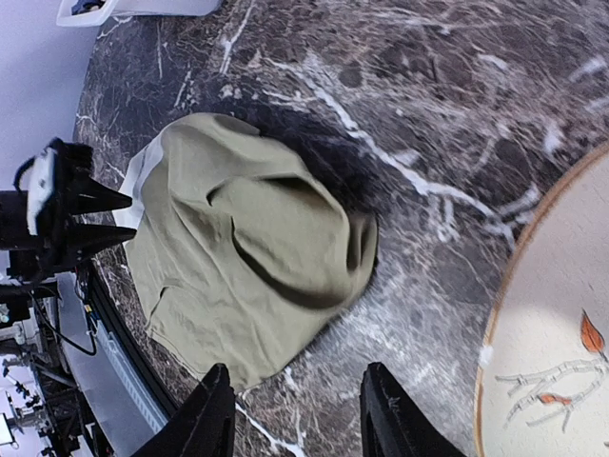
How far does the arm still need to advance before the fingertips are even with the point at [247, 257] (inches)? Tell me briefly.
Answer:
About 5.1 inches, forward only.
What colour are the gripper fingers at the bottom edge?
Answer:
Black.
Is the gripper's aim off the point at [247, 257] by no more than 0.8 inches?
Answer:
No
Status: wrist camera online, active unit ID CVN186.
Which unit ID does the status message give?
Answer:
CVN186
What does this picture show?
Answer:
A crumpled piece of cloth lies on a dark, white-veined marble-look surface, with black gripper parts at the left and bottom and a pale, curved-edged item at the right.
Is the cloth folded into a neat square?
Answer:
No, it's crumpled.
